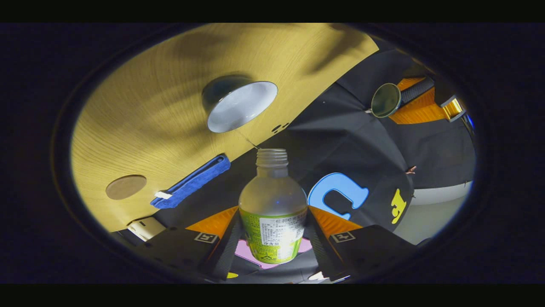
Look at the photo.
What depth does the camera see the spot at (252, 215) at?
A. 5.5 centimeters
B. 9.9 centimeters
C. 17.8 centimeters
B
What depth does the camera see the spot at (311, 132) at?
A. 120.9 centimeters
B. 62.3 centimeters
B
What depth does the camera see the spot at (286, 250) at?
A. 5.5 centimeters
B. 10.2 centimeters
B
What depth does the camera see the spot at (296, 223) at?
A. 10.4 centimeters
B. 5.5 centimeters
A
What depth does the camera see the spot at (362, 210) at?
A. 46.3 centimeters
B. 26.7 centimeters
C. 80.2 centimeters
A
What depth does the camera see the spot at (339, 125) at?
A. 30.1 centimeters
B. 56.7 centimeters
B
